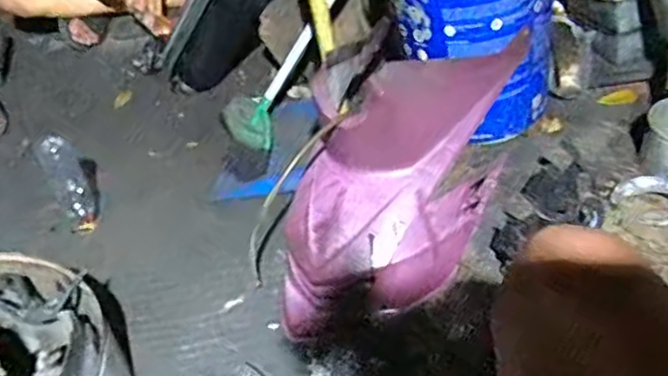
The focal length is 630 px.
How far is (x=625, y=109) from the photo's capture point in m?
1.20

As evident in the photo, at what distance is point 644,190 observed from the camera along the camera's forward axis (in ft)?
3.28

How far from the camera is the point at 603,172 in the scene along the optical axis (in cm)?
107.1

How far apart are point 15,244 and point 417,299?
2.354ft

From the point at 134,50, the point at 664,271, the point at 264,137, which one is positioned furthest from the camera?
the point at 134,50

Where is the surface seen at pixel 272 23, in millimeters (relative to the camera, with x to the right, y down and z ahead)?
(-127, -347, 1380)

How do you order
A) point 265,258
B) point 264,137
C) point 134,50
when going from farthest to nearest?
1. point 134,50
2. point 264,137
3. point 265,258

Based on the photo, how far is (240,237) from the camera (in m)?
1.11

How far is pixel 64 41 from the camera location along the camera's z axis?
1738 mm

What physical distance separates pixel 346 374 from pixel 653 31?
88.1cm

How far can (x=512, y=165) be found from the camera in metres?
1.13

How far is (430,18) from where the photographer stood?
3.391ft

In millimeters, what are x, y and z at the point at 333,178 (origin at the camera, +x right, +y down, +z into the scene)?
(1, -12, 958)

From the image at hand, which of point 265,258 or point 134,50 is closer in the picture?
point 265,258

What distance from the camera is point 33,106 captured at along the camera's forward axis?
161.5 cm

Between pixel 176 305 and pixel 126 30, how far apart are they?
0.96 m

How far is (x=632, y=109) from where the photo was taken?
1.20m

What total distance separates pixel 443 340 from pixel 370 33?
744mm

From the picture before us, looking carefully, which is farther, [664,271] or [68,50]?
[68,50]

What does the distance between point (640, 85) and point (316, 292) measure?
0.80 meters

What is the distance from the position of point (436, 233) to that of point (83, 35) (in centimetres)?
122.5

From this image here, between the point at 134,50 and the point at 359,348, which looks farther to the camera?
the point at 134,50

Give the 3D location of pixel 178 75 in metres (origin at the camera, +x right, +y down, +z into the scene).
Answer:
(-0.354, -0.257, 1.501)
